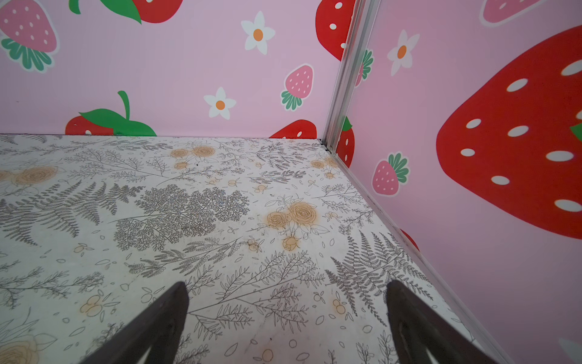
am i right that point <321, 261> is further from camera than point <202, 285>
Yes.

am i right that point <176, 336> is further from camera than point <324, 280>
No.

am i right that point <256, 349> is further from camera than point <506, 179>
No.

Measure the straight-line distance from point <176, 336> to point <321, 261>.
18.1 cm.

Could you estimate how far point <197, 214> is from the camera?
26.6 cm.

